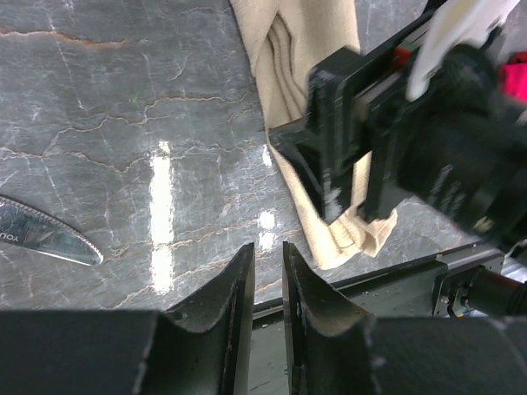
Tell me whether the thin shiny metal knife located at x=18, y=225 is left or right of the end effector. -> left
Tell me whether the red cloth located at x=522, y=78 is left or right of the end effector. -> right
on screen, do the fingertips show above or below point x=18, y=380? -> above
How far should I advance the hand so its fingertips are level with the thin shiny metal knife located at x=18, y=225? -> 2.4cm
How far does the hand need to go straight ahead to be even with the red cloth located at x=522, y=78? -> 28.7cm
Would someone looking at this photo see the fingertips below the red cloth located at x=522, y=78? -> yes
